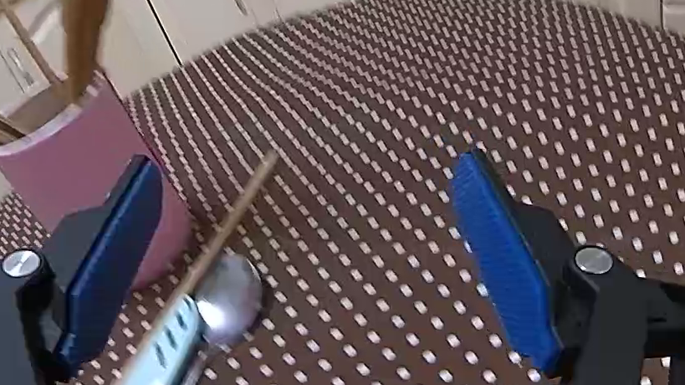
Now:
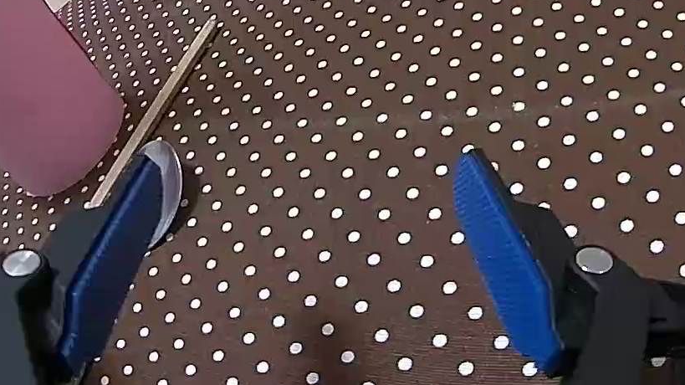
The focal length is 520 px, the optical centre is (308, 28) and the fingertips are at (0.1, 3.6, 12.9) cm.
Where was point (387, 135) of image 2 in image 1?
[438, 261]
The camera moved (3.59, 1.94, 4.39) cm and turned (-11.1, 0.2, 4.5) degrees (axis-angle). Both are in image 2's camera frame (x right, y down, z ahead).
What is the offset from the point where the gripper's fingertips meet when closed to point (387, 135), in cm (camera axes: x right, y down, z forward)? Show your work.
In image 1: (438, 261)
Lens distortion: too large to triangulate
Estimated depth ~ 18.6 cm
Right of the camera = (x - centre x) * depth / focal length = (387 - 308) * 18.6 / 520 = 2.8 cm
Down from the camera = (y - centre y) * depth / focal length = (135 - 28) * 18.6 / 520 = 3.8 cm
Offset = (right, down, depth) - fingertips = (2.8, 3.8, 18.6) - (0.1, 3.6, 12.9) = (2.7, 0.2, 5.7) cm
Is that point where the fingertips would close? no
